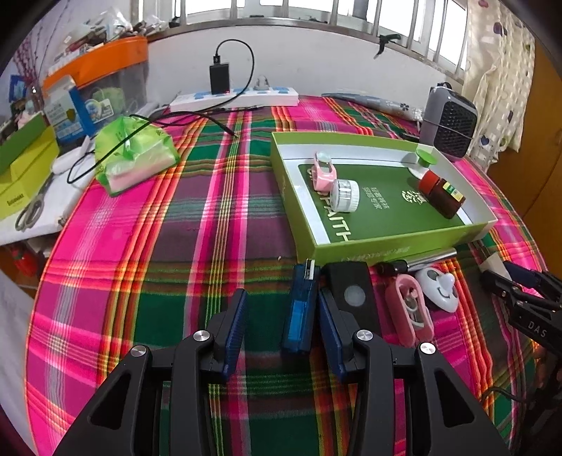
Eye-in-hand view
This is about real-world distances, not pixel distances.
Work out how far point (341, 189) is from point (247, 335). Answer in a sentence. The distance separating point (341, 189) and point (247, 335) is roughly 0.125 metres.
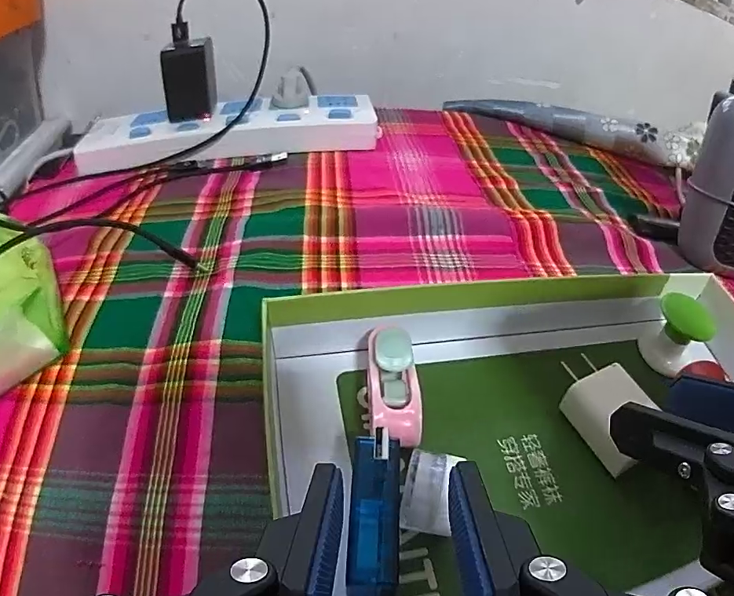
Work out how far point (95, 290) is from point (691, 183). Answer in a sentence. The distance separating point (95, 290) and point (691, 183) is roughly 0.375 metres.
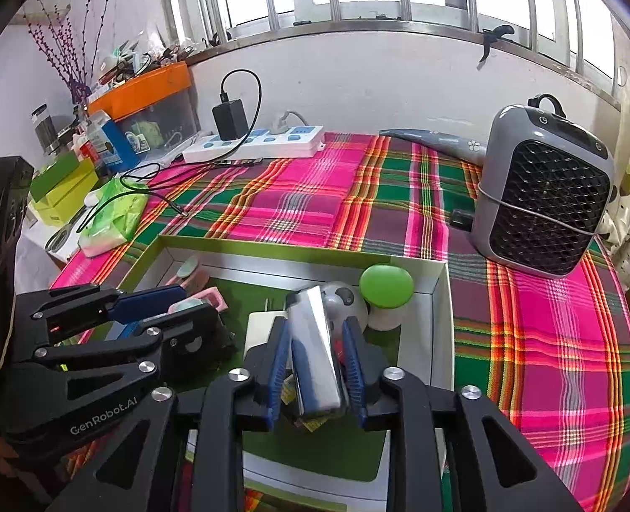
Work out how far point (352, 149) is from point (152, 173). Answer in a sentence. The distance separating point (352, 149) and point (152, 173) is roughly 0.386 metres.
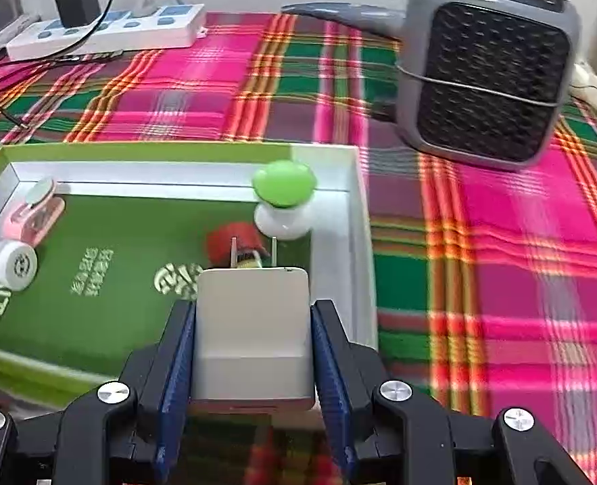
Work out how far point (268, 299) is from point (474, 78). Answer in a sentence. The distance separating point (268, 299) and point (474, 78) is roughly 0.194 metres.
